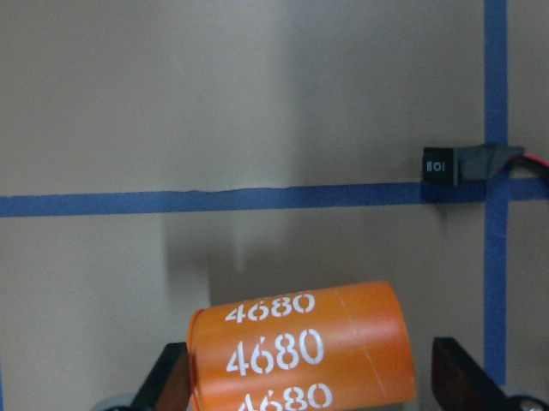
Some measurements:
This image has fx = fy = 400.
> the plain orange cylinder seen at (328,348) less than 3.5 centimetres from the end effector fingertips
Yes
